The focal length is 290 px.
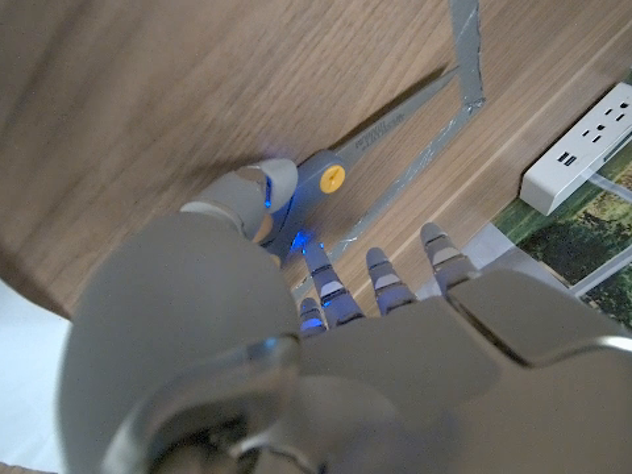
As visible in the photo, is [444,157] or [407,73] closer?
[407,73]

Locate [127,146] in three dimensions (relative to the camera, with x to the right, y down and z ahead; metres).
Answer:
(-0.071, -0.031, 0.110)

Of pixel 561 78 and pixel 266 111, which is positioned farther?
pixel 561 78

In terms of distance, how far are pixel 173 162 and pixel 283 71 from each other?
0.192 feet

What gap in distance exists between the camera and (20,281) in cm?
11.8

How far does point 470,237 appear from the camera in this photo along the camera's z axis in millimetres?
445

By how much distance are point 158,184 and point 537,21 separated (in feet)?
0.83

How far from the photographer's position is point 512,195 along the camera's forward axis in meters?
0.42

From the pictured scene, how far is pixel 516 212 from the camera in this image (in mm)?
436

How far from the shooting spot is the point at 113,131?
105mm

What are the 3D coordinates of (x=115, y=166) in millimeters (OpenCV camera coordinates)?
(-77, -25, 112)

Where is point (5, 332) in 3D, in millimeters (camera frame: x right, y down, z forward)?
(-135, 38, 126)

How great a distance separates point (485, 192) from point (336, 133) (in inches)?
10.61

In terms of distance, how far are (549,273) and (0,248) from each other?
0.51 meters

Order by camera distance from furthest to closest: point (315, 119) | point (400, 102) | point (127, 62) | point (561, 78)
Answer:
point (561, 78) > point (400, 102) > point (315, 119) > point (127, 62)

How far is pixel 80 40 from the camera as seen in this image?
0.283 feet

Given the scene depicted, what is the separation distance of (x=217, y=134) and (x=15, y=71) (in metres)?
0.06

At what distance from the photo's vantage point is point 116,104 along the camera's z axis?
100mm

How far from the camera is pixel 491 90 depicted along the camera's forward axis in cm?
22.0

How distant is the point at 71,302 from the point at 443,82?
0.23m

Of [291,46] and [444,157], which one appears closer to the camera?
[291,46]

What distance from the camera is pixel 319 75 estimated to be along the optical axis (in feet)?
0.45

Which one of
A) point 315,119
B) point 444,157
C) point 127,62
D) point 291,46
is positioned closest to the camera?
point 127,62
